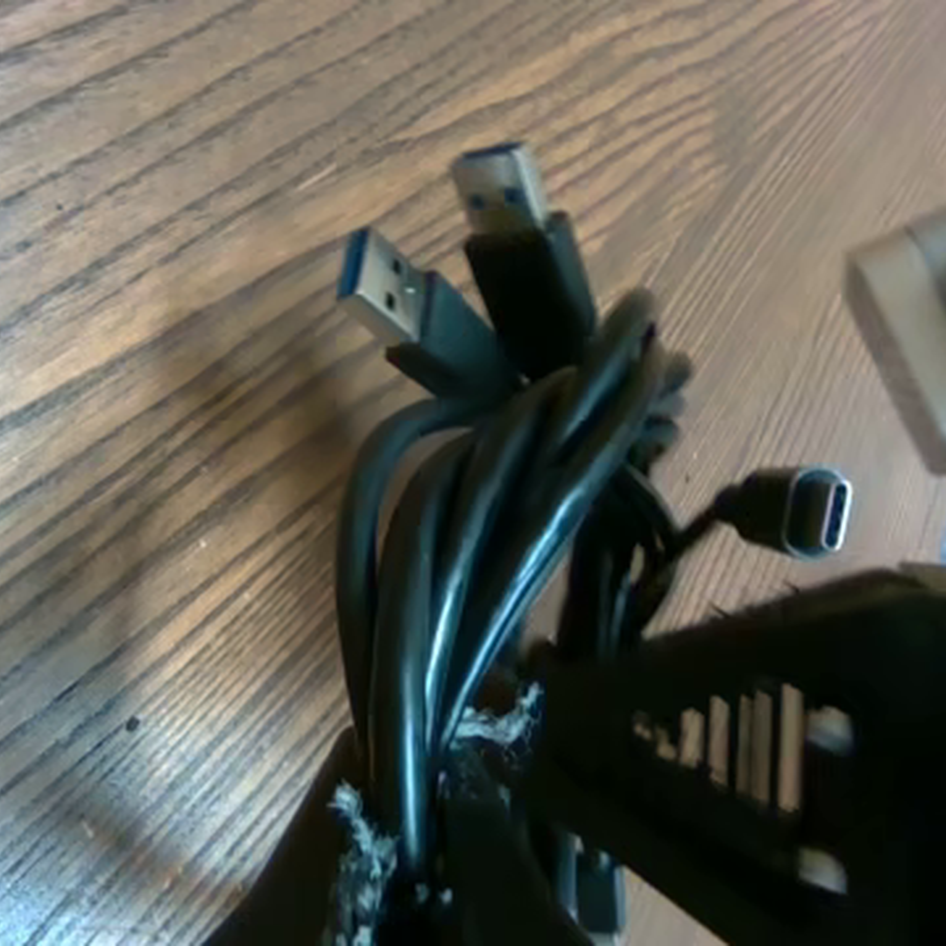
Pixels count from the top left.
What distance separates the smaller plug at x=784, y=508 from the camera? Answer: Depth: 15.0 cm.
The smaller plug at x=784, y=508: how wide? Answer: Looks like 1.5 cm.
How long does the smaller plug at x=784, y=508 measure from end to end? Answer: I'd say 2.2 cm.
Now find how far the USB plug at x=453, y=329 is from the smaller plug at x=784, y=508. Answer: Approximately 6.6 cm.
